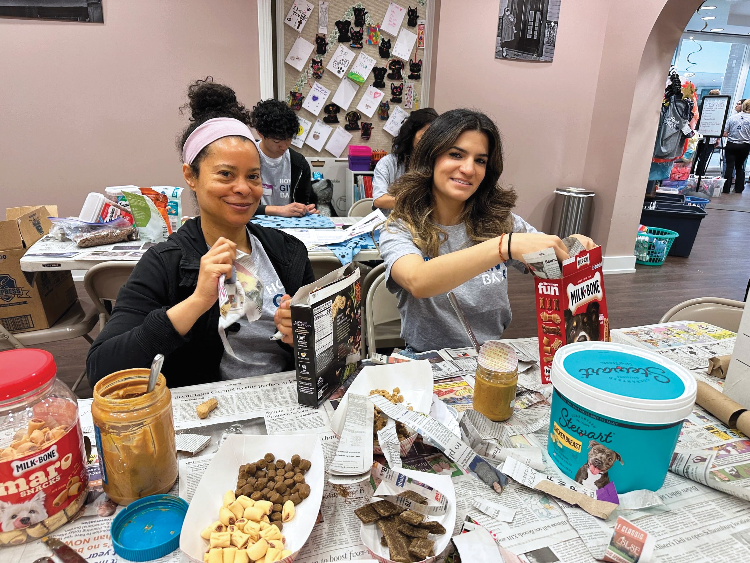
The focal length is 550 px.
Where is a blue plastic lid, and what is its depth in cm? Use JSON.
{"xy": [624, 374], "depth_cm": 73.7}
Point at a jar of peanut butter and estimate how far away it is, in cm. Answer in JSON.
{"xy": [133, 436], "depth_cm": 65.7}
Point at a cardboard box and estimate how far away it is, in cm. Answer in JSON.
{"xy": [572, 306], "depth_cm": 86.0}
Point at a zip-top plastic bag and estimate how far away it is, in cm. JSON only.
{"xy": [239, 296], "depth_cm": 88.1}
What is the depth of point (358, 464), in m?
0.698
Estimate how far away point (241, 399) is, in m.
0.911
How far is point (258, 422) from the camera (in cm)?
86.1
